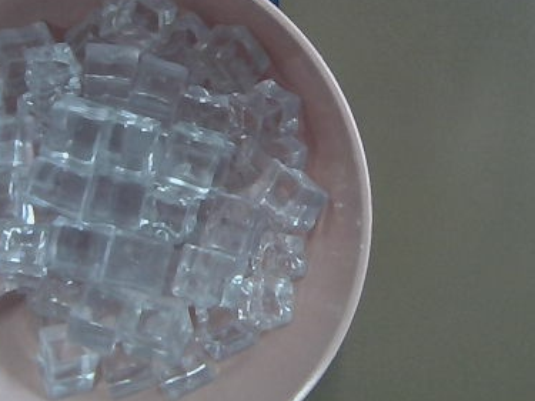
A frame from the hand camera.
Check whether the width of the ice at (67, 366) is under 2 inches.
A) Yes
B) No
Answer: A
